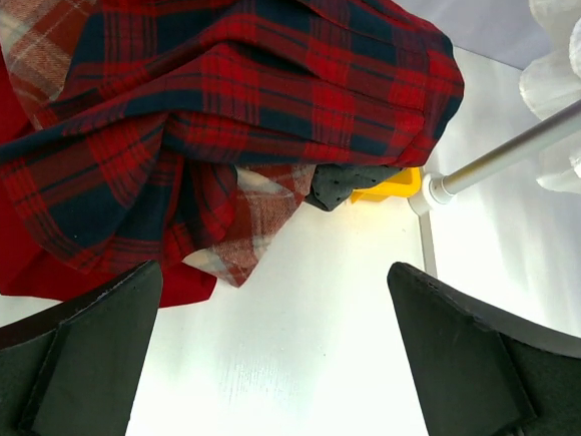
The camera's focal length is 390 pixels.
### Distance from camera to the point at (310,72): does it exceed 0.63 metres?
No

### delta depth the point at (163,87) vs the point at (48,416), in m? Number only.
0.149

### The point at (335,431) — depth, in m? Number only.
0.380

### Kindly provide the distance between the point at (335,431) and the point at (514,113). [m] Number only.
0.561

